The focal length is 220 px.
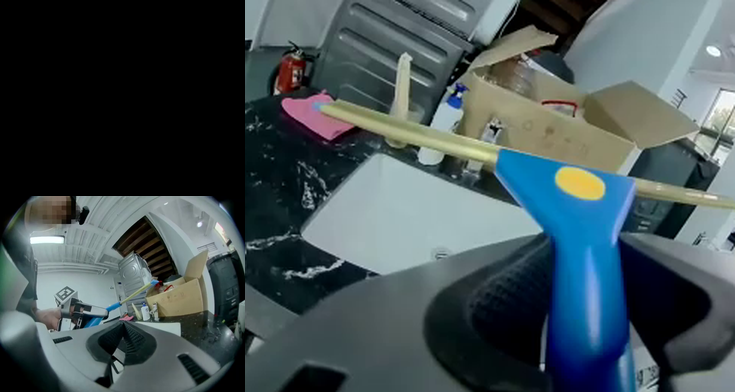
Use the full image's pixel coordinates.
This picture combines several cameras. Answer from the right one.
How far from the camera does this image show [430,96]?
2.588 ft

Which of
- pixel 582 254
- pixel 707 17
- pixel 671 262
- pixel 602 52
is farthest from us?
pixel 602 52

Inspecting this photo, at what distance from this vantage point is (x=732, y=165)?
33.49 inches

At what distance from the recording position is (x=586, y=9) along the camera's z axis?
1453 millimetres

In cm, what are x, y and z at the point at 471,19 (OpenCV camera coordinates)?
(-10.9, -57.6, 63.8)

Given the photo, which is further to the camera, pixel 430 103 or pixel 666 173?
pixel 666 173

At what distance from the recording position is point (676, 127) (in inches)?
21.59

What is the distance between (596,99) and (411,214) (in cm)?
91.2

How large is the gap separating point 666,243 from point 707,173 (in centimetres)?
178.8

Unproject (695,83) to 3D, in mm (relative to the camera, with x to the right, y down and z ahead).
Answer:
(5112, -2653, 3531)

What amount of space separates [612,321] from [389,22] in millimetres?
930

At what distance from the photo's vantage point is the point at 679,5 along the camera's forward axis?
59.3 cm

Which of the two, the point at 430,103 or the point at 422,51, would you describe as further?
the point at 430,103

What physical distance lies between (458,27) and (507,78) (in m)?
0.26

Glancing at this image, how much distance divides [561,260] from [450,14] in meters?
0.83

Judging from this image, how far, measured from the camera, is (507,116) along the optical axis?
1.857 ft

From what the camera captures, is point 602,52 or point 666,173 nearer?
point 666,173

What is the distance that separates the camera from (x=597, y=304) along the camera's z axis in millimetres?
95

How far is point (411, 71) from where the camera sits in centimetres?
74.0

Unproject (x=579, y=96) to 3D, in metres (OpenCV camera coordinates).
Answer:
(0.434, -0.493, 0.990)

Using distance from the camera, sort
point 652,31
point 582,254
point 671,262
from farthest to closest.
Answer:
point 652,31, point 582,254, point 671,262

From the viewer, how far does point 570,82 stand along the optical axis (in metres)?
1.35

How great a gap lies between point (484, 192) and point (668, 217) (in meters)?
1.40
